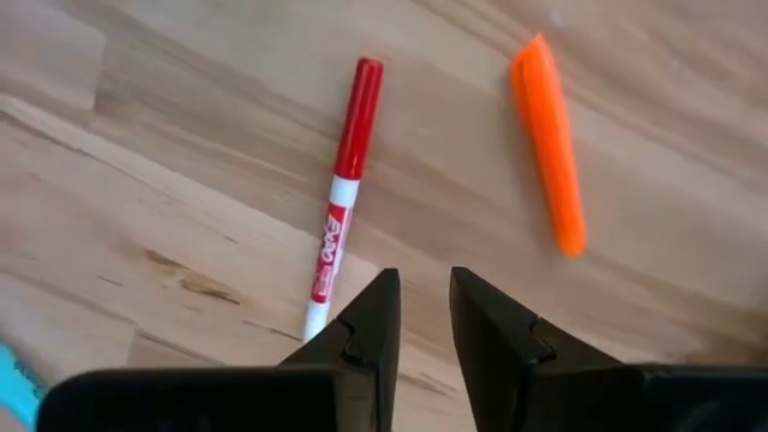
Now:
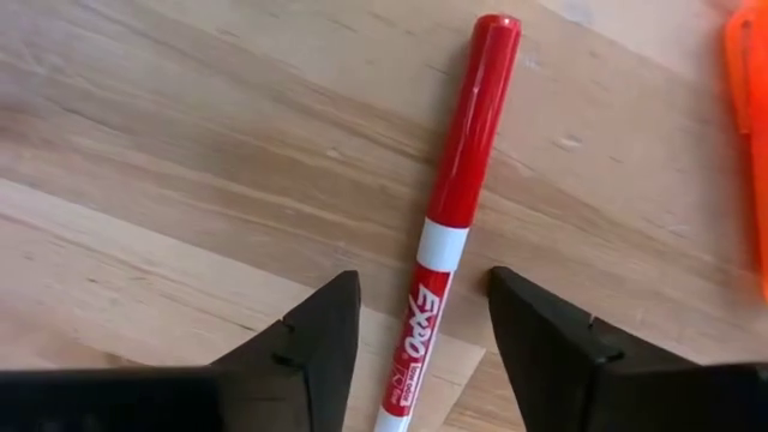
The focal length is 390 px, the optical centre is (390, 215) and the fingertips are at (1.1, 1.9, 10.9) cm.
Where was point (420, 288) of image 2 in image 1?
[329, 217]
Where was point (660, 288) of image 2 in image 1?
[486, 229]
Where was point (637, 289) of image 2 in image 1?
[475, 228]
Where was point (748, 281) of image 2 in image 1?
[546, 233]
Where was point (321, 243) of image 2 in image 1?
[275, 187]
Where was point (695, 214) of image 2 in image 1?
[507, 183]
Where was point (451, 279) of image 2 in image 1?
[348, 211]
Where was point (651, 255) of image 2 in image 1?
[482, 207]
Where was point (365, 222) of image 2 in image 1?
[299, 175]
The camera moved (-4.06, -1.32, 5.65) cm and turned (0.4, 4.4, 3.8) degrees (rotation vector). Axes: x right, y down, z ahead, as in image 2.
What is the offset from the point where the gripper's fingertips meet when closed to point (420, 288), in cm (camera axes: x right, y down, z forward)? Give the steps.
Same point in image 1: (329, 217)
Lens distortion: small
Without the rotation = (329, 217) rotated by (-0.4, -4.4, -3.8) degrees = (298, 225)
Shift in x = 298 − 420 = -122 px
Pixels from centre = 298 − 390 = -92 px
Depth = (focal length × move right − pixels from centre × move ahead) / shift = (390 × (-4.06) − (-92) × 5.65) / (-122) = (-1583.4 − (-519.8)) / (-122) = -1063.6 / (-122) = 8.7 cm
Right of the camera = (x − centre x) × depth / focal length = (420 − 390) × 8.7 / 390 = 0.7 cm
Down from the camera = (y − centre y) × depth / focal length = (288 − 215) × 8.7 / 390 = 1.6 cm
From the fingertips = (right, down, depth) − fingertips = (0.7, 1.6, 8.7) − (1.1, 1.9, 10.9) = (-0.4, -0.3, -2.2) cm
If I closed now, would that point be between the fingertips? yes
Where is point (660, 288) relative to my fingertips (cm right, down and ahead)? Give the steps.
Same point in image 1: (486, 229)
Lens distortion: small
Without the rotation = (486, 229) rotated by (-0.4, -4.4, -3.8) degrees = (456, 226)
Shift in x = 456 − 660 = -204 px
Pixels from centre = 456 − 390 = 66 px
Depth = (focal length × move right − pixels from centre × move ahead) / shift = (390 × (-4.06) − 66 × 5.65) / (-204) = (-1583.4 − 372.9) / (-204) = -1956.3 / (-204) = 9.6 cm
Right of the camera = (x − centre x) × depth / focal length = (660 − 390) × 9.6 / 390 = 6.6 cm
Down from the camera = (y − centre y) × depth / focal length = (288 − 215) × 9.6 / 390 = 1.8 cm
From the fingertips = (right, down, depth) − fingertips = (6.6, 1.8, 9.6) − (1.1, 1.9, 10.9) = (5.5, -0.1, -1.3) cm
If I closed now, would that point be between the fingertips? no
